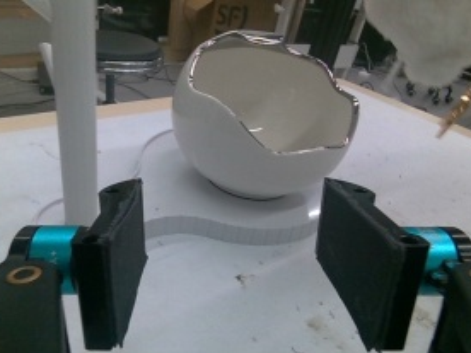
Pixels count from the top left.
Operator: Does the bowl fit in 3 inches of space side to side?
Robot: No.
